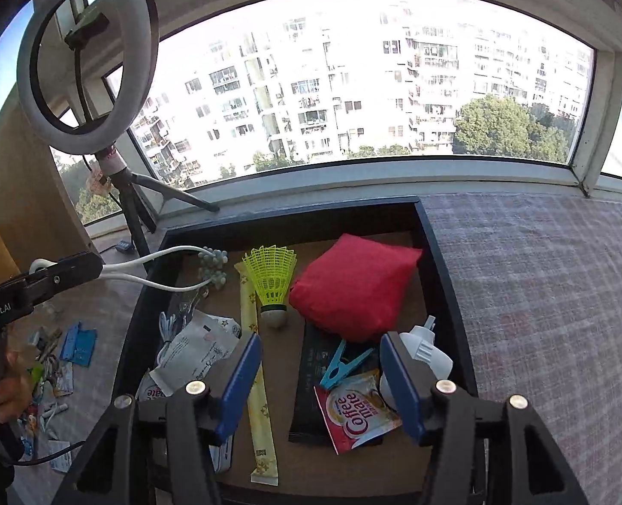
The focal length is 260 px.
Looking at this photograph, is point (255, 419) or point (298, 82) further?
point (298, 82)

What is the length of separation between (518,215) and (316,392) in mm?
370

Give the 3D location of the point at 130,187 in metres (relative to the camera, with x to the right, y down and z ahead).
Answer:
(-0.245, -0.091, 0.291)

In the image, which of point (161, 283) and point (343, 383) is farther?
point (161, 283)

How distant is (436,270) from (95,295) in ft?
1.786

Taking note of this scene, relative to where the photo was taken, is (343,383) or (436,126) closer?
(343,383)

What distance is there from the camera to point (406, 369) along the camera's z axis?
0.081 m

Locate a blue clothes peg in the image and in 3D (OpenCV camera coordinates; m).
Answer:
(339, 366), at (0.023, 0.095, 0.204)

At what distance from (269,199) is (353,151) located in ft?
0.511

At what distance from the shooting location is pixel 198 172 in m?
0.436

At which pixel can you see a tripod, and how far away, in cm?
(125, 189), 28.5 cm

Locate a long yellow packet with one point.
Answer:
[257,389]

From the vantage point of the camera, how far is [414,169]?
384 mm

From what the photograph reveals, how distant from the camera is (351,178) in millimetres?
397

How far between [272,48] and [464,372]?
42.2 centimetres

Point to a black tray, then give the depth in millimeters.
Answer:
(431,239), 250 millimeters

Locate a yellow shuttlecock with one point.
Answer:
(272, 282)

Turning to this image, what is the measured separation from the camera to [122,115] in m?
0.192

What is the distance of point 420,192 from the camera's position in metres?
0.368

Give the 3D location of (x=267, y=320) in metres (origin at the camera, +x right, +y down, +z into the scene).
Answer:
(-0.044, 0.067, 0.257)

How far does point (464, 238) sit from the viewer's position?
298 millimetres

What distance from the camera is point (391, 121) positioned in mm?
354

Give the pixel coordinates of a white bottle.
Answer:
[427,355]
